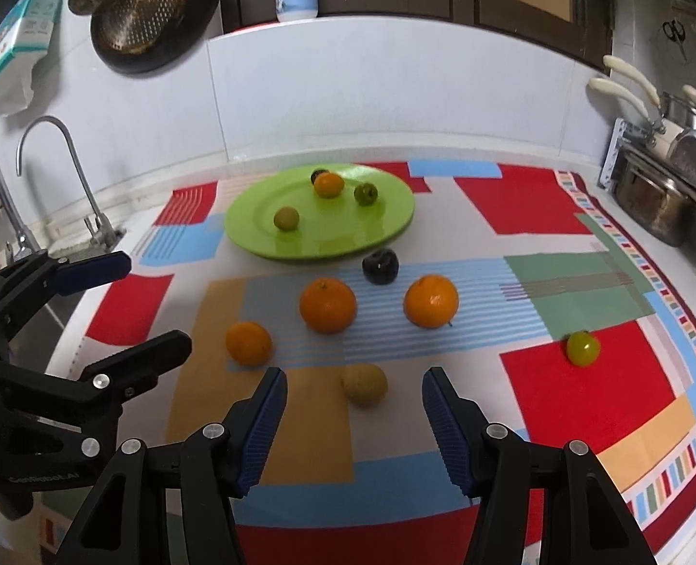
Which one's nearer, the spot at (x=553, y=151) or the small green fruit located at (x=582, y=348)?
A) the spot at (x=553, y=151) B) the small green fruit located at (x=582, y=348)
Answer:
B)
Length of the straight line joining the green plate located at (x=389, y=217) and the dark fruit located at (x=380, y=266)?
A) 251 mm B) 90 mm C) 151 mm D) 417 mm
Answer:
B)
Given the tan fruit located at (x=365, y=384) and the green plate located at (x=389, y=217), return the one farther from the camera.
A) the tan fruit B) the green plate
Answer:
B)
Estimate how far the small green fruit located at (x=582, y=348) lies from the tan fruit located at (x=365, y=384) in the physical scene.
A) 164 mm B) 679 mm C) 333 mm
Answer:
A)
